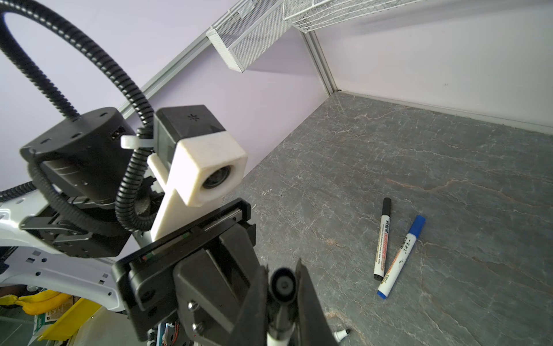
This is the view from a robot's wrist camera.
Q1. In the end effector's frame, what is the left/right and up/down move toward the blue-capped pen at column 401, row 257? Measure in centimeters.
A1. The sideways and vertical offset from the gripper's axis to the blue-capped pen at column 401, row 257 is 19.0 cm to the right and 16.6 cm down.

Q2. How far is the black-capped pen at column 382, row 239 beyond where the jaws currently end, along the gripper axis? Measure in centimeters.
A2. The approach depth from the fingertips to the black-capped pen at column 382, row 239 is about 18.0 cm.

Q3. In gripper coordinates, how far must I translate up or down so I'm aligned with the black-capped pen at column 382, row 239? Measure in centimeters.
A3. The up/down offset of the black-capped pen at column 382, row 239 from the tool axis, in the tool frame, is 16.6 cm down.

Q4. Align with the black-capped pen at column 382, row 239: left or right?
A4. The black-capped pen at column 382, row 239 is positioned to the gripper's right.

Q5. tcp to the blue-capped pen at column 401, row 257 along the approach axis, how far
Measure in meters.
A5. The approach-axis offset between the TCP and the blue-capped pen at column 401, row 257 is 0.145 m.

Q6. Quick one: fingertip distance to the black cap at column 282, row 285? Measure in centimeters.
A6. The black cap at column 282, row 285 lies roughly 1.8 cm from the fingertips.

